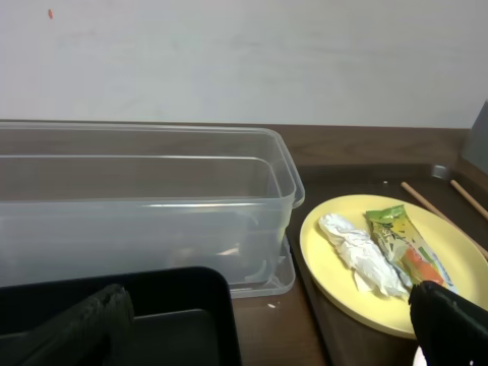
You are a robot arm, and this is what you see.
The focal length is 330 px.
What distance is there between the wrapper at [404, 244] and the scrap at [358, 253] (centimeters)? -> 6.0 cm
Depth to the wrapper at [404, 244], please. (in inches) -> 13.1 in
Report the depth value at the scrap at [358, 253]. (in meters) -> 0.307 m
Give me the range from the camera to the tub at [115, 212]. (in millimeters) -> 219 mm
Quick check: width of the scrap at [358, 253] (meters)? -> 0.034 m
